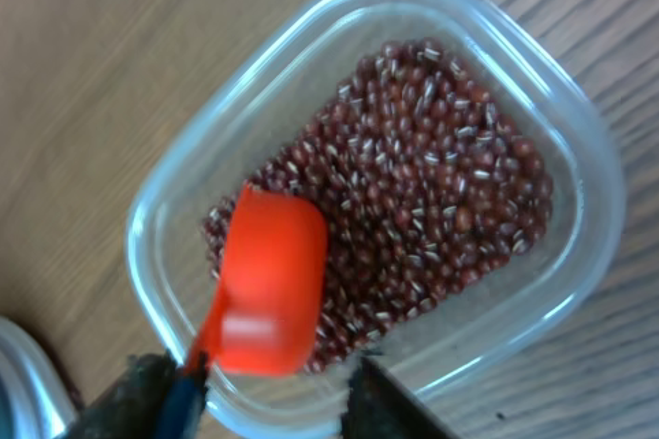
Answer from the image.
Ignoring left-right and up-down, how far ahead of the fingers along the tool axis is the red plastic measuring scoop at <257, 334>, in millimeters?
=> around 44 millimeters
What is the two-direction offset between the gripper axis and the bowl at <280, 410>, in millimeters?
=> right by 5 millimeters, then down by 65 millimeters
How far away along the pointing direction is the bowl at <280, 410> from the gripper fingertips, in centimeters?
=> around 4.9 centimeters
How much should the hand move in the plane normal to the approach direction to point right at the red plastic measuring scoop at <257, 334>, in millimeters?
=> left by 3 millimeters, then down by 25 millimeters
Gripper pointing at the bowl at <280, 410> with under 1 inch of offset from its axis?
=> no
